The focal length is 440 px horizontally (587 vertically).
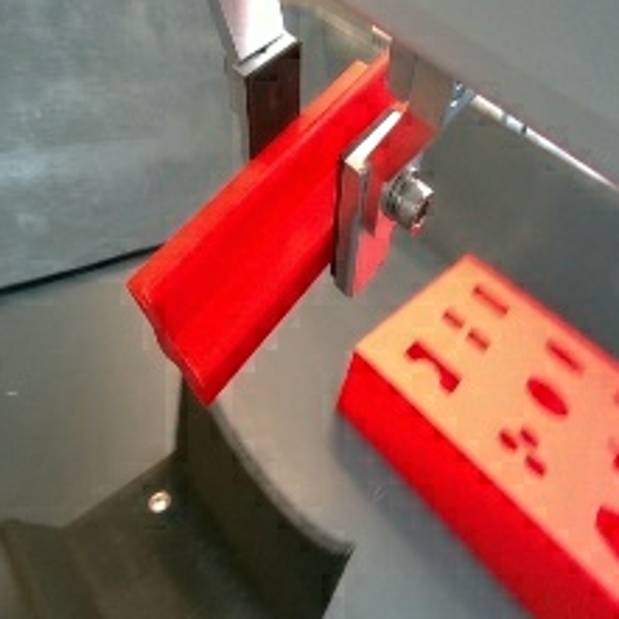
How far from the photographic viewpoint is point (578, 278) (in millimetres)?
498

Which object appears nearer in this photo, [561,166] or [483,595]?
[483,595]

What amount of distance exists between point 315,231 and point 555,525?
242 mm

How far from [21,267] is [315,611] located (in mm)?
291

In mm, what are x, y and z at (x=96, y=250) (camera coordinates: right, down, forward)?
(-186, -39, 373)

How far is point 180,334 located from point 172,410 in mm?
213

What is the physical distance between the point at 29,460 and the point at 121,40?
31.4 cm

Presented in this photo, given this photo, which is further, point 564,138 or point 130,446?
point 130,446

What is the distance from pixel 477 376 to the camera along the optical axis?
35.2 centimetres

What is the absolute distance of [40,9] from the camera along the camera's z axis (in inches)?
14.48

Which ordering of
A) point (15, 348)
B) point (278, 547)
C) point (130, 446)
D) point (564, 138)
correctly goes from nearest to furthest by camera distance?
point (564, 138), point (278, 547), point (130, 446), point (15, 348)

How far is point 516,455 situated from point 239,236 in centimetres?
26.3

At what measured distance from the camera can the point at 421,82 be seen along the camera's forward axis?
10.4 cm

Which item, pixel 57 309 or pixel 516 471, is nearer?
pixel 516 471

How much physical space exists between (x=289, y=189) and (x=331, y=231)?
1.5 centimetres

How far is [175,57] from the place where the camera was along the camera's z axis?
45.8 cm

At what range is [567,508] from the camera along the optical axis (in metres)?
0.286

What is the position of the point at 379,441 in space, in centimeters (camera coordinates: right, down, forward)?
(5.3, 7.5, 33.7)

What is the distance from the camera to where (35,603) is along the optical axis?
177mm

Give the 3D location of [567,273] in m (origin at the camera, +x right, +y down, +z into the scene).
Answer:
(0.291, -0.031, 0.504)

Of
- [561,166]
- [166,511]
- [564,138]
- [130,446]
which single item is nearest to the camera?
[564,138]

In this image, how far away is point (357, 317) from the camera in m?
0.447

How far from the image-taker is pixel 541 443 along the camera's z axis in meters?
0.322
